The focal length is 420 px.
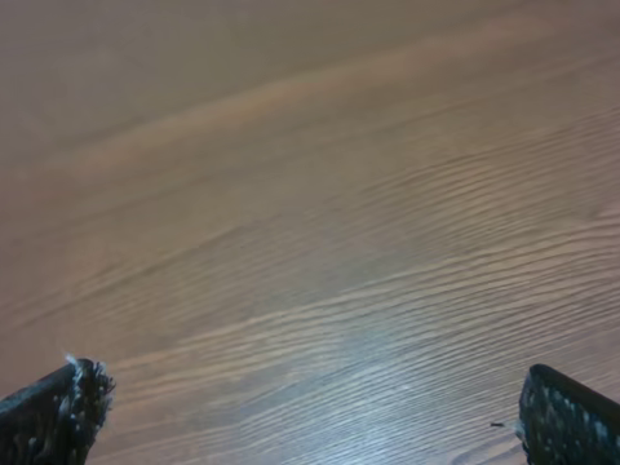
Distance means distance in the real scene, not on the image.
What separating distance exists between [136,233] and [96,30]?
0.881 ft

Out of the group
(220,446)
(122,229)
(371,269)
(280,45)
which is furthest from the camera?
(280,45)

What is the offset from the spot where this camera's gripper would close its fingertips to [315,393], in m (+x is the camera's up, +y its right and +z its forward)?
(-0.107, 0.003, 0.272)

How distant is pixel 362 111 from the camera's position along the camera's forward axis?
0.56 metres

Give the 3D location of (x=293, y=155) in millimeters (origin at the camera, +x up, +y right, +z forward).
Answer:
(98, -20, 533)

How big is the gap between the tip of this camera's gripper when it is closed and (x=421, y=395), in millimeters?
289

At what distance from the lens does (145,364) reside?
1.354 ft

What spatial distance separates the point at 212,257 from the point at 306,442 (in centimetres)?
21.8

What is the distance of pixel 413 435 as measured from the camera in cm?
33.4

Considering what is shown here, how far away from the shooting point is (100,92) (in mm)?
599

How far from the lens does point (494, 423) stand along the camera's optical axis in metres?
0.33

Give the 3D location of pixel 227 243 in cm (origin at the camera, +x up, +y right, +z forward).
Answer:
(-1.2, -9.2, 47.5)

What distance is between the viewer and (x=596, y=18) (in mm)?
574

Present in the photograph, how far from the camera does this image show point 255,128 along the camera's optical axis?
577 mm

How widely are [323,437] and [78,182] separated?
47.3 cm

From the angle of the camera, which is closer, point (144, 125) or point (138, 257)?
point (138, 257)

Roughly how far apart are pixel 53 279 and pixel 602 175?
624 millimetres

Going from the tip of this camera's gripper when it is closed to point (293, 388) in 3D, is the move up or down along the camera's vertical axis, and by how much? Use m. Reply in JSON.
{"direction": "down", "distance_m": 0.104}

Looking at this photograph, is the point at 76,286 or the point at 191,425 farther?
the point at 76,286

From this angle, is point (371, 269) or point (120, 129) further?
point (120, 129)

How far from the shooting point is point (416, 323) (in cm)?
38.4

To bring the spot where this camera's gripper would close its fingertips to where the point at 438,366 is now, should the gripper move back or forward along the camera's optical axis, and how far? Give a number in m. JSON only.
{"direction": "forward", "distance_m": 0.264}

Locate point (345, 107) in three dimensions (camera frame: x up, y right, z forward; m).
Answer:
(0.169, 0.048, 0.566)

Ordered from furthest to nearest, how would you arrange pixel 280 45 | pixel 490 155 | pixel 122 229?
pixel 280 45, pixel 122 229, pixel 490 155

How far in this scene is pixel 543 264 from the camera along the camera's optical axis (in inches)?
15.42

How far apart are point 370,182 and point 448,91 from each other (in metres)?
0.18

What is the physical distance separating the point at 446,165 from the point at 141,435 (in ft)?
1.36
